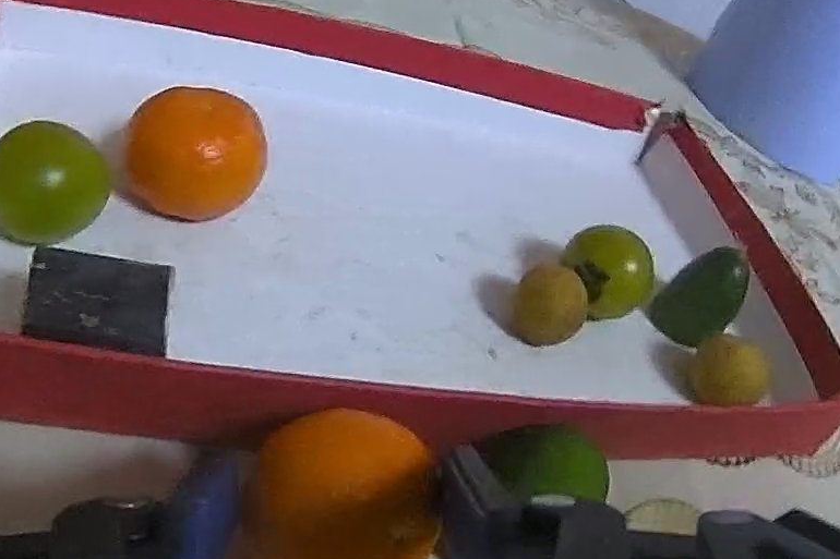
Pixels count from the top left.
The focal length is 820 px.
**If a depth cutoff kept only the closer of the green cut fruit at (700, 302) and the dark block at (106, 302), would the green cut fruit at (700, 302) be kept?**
No

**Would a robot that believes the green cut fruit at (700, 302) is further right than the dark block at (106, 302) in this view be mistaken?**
No

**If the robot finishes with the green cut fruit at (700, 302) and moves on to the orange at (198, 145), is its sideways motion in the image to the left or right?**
Left

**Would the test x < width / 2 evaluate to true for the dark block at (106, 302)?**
Yes

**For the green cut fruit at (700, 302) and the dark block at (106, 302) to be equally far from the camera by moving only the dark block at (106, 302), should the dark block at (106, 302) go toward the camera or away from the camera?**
Away from the camera

